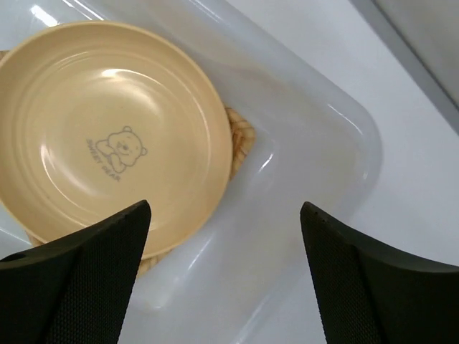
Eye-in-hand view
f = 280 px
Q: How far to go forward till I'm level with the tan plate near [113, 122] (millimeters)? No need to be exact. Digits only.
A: 100
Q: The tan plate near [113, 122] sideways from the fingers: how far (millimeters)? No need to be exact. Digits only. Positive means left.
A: 98
